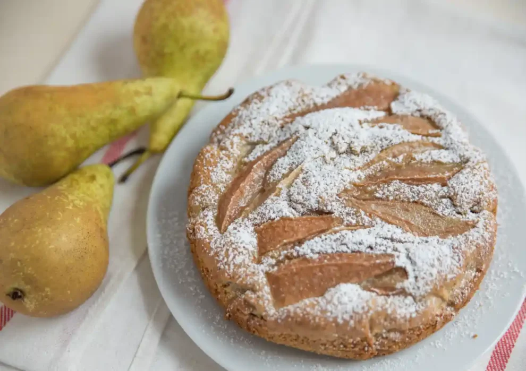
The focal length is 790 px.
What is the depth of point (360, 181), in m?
0.468
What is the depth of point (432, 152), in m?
0.479
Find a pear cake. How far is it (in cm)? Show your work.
Pixel: (342, 215)
Endpoints: (189, 203), (495, 228)
Apparent size = √((495 − 189)² + (228 − 203)²) = 307 px
Real size ≈ 17.8 cm
Depth = focal length × real size / apparent size = 790 × 17.8 / 307 = 45.8 cm
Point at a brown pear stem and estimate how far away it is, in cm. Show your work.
Pixel: (206, 96)
Endpoints: (179, 96), (233, 93)
Apparent size = √((233 − 179)² + (96 − 93)²) = 54 px
Real size ≈ 3.7 cm
Depth = focal length × real size / apparent size = 790 × 3.7 / 54 = 54.1 cm
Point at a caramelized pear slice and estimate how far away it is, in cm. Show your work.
Pixel: (323, 275)
Endpoints: (270, 286), (393, 258)
Apparent size = √((393 − 270)² + (286 − 258)²) = 126 px
Real size ≈ 6.9 cm
Depth = focal length × real size / apparent size = 790 × 6.9 / 126 = 43.3 cm
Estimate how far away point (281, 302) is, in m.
0.429
